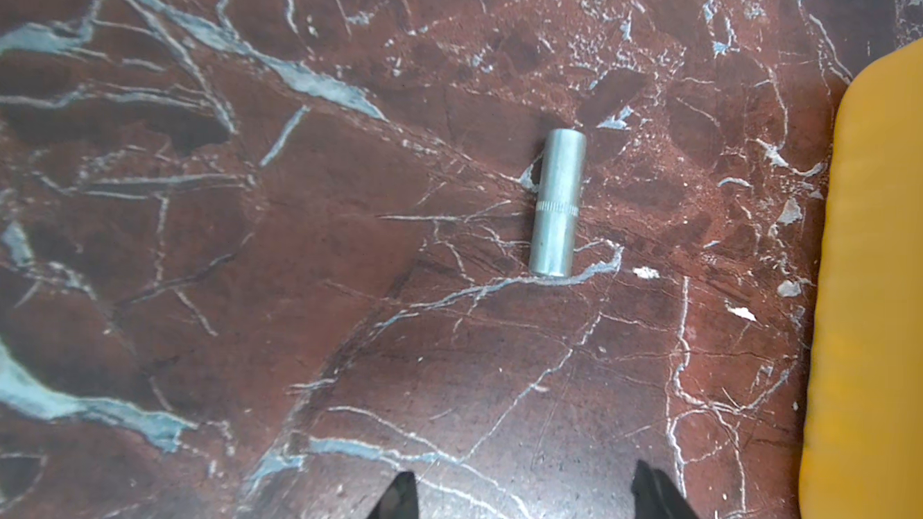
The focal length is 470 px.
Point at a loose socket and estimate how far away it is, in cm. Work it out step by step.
Location: (556, 203)
Endpoints: (549, 277), (565, 129)
Size in the image = √((565 - 549)² + (277 - 129)²) = 149 px
Physical size ≈ 4.8 cm
Depth = focal length · physical size / size in the image = 470 · 4.8 / 149 = 15.1 cm
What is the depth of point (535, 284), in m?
0.168
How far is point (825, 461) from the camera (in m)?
0.184
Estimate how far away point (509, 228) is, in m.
0.166
